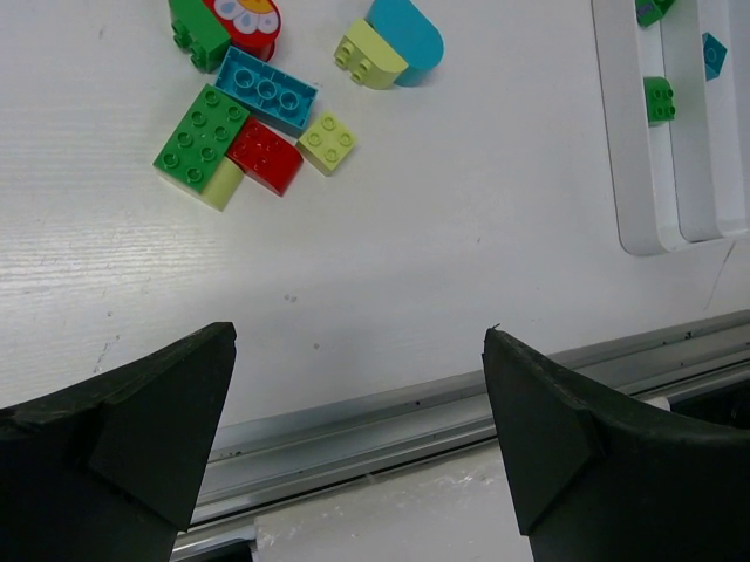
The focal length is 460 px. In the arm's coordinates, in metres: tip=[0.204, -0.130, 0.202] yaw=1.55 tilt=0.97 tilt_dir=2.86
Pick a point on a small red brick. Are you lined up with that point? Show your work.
Small red brick: pixel (264, 155)
Spot straight below the gripper: (271, 316)
Error right in the picture ≈ -0.010 m
Error up in the picture ≈ 0.110 m
Picture right, in the arm's axes = (cos(yaw), sin(yaw)) = (cos(1.55), sin(1.55)) = (0.021, 1.000)
Picture up, in the arm's axes = (-sin(yaw), cos(yaw)) = (-1.000, 0.021)
Move = error right * picture right + error up * picture up = -0.010 * (0.021, 1.000) + 0.110 * (-1.000, 0.021) = (-0.110, -0.008) m
Target = tip + move = (0.204, -0.130) + (-0.110, -0.008) = (0.094, -0.138) m
Length of the move = sqrt((-0.110)^2 + (-0.008)^2) = 0.110 m
Lined up (within 0.02 m)? 0.110 >= 0.02, so no
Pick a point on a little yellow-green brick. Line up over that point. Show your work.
Little yellow-green brick: pixel (327, 137)
Spot straight below the gripper: (271, 316)
Error right in the picture ≈ 0.032 m
Error up in the picture ≈ 0.128 m
Picture right, in the arm's axes = (cos(yaw), sin(yaw)) = (cos(1.55), sin(1.55)) = (0.021, 1.000)
Picture up, in the arm's axes = (-sin(yaw), cos(yaw)) = (-1.000, 0.021)
Move = error right * picture right + error up * picture up = 0.032 * (0.021, 1.000) + 0.128 * (-1.000, 0.021) = (-0.127, 0.035) m
Target = tip + move = (0.204, -0.130) + (-0.127, 0.035) = (0.077, -0.095) m
Length of the move = sqrt((-0.127)^2 + 0.035^2) = 0.132 m
Lined up before moving (within 0.02 m)? 0.132 >= 0.02, so no
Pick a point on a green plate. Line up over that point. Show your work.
Green plate: pixel (199, 136)
Spot straight below the gripper: (271, 316)
Error right in the picture ≈ -0.051 m
Error up in the picture ≈ 0.114 m
Picture right, in the arm's axes = (cos(yaw), sin(yaw)) = (cos(1.55), sin(1.55)) = (0.021, 1.000)
Picture up, in the arm's axes = (-sin(yaw), cos(yaw)) = (-1.000, 0.021)
Move = error right * picture right + error up * picture up = -0.051 * (0.021, 1.000) + 0.114 * (-1.000, 0.021) = (-0.115, -0.049) m
Target = tip + move = (0.204, -0.130) + (-0.115, -0.049) = (0.089, -0.179) m
Length of the move = sqrt((-0.115)^2 + (-0.049)^2) = 0.125 m
Lined up before moving (within 0.02 m)? 0.125 >= 0.02, so no
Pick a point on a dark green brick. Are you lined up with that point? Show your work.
Dark green brick: pixel (198, 35)
Spot straight below the gripper: (271, 316)
Error right in the picture ≈ -0.055 m
Error up in the picture ≈ 0.177 m
Picture right, in the arm's axes = (cos(yaw), sin(yaw)) = (cos(1.55), sin(1.55)) = (0.021, 1.000)
Picture up, in the arm's axes = (-sin(yaw), cos(yaw)) = (-1.000, 0.021)
Move = error right * picture right + error up * picture up = -0.055 * (0.021, 1.000) + 0.177 * (-1.000, 0.021) = (-0.178, -0.051) m
Target = tip + move = (0.204, -0.130) + (-0.178, -0.051) = (0.026, -0.181) m
Length of the move = sqrt((-0.178)^2 + (-0.051)^2) = 0.185 m
Lined up (within 0.02 m)? 0.185 >= 0.02, so no
